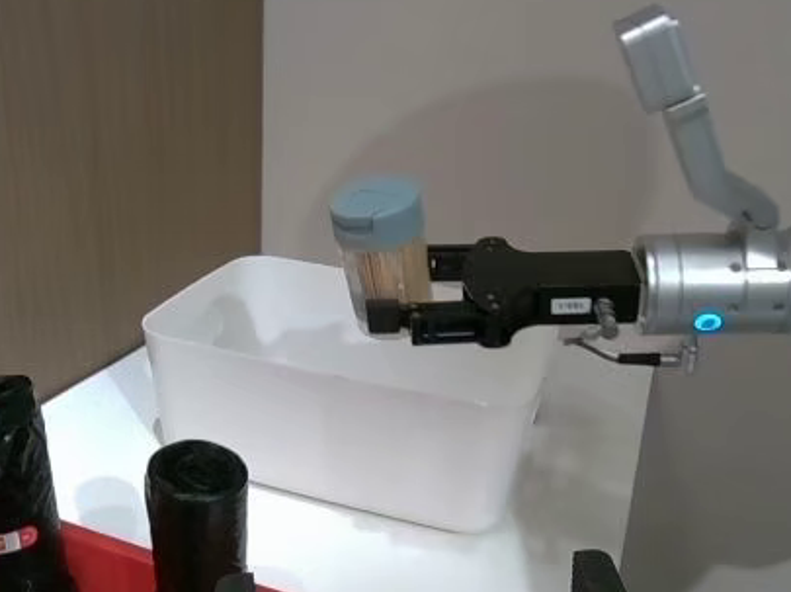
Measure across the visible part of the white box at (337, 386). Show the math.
Actual span ≈ 27.6 cm
Endpoints: (144, 330), (523, 440)
Apparent span = √((523 − 144)² + (440 − 330)²) = 395 px
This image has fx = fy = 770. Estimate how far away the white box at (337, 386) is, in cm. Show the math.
Depth = focal length × actual span ÷ apparent span = 770 × 27.6 ÷ 395 = 53.8 cm
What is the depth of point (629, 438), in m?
0.688
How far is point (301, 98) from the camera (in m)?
0.879
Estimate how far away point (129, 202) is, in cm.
72.2
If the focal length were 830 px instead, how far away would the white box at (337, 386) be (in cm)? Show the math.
Depth = focal length × actual span ÷ apparent span = 830 × 27.6 ÷ 395 = 58.0 cm
